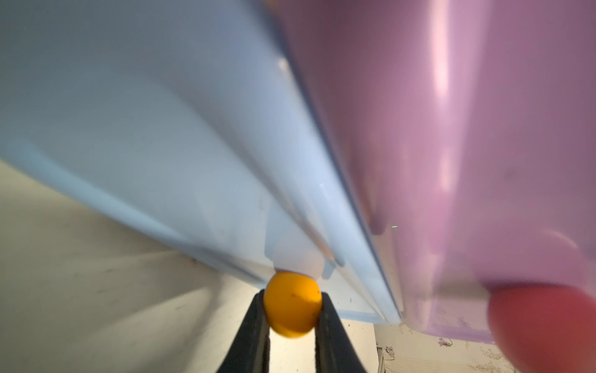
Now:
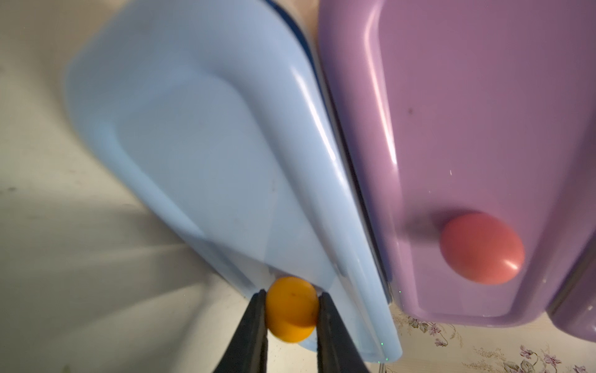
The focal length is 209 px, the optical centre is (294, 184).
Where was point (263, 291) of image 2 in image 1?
on the gripper
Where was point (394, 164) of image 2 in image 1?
moved
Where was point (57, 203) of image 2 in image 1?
out of view
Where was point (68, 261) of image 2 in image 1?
out of view
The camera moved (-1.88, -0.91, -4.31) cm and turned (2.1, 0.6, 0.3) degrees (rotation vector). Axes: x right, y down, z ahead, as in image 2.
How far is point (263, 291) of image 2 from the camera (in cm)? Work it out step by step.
Same point in image 1: it moves with the camera, so can't triangulate
Estimated depth ≈ 9.3 cm
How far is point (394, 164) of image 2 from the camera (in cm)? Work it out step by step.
Same point in image 1: it moved, so can't triangulate
Estimated depth ≈ 6.9 cm
